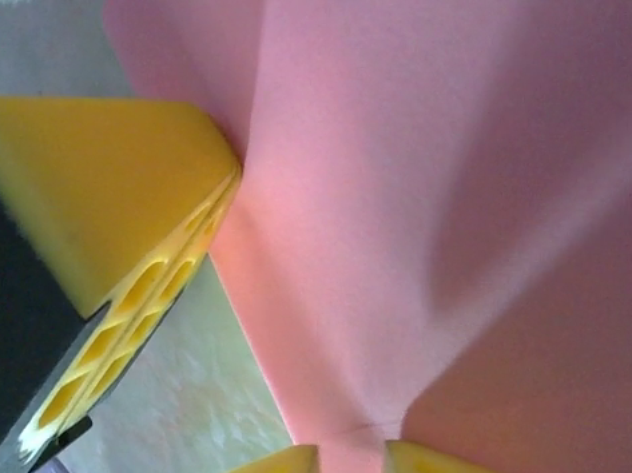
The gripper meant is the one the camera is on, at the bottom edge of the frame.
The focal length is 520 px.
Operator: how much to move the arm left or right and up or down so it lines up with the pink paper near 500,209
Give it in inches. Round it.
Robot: 1 inch to the right and 2 inches up.
